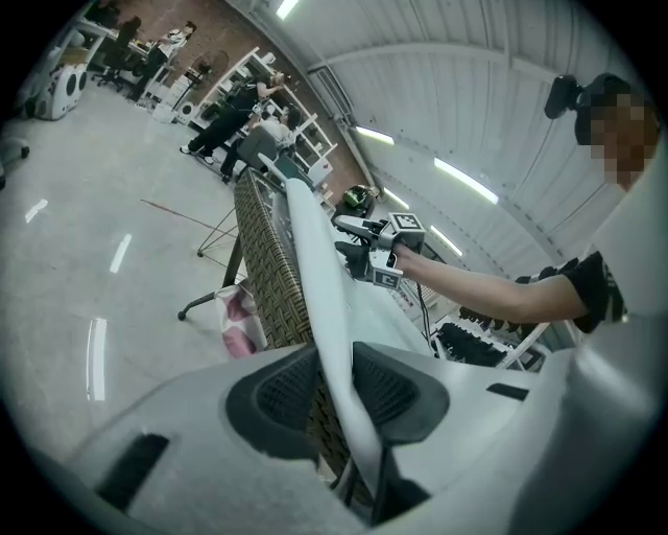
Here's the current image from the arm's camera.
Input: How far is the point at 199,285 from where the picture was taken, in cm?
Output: 66.3
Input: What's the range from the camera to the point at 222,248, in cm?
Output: 96.0
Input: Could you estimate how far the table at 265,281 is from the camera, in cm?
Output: 16.1
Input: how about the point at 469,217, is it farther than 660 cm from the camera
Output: No.
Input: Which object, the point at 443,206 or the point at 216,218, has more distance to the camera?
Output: point at 443,206
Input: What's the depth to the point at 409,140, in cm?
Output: 254.3
